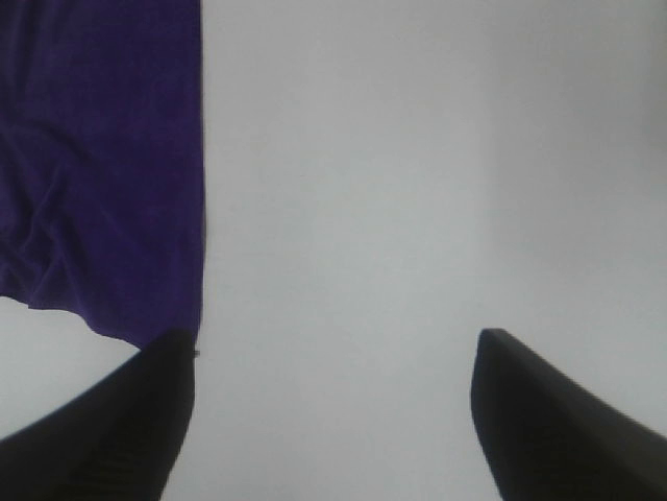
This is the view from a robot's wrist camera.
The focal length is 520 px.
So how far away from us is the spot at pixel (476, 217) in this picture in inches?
Roughly 9 inches.
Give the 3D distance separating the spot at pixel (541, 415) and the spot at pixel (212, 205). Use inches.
Roughly 9 inches.
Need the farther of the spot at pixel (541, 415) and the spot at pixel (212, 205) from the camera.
The spot at pixel (212, 205).
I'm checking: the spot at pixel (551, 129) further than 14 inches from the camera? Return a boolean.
False
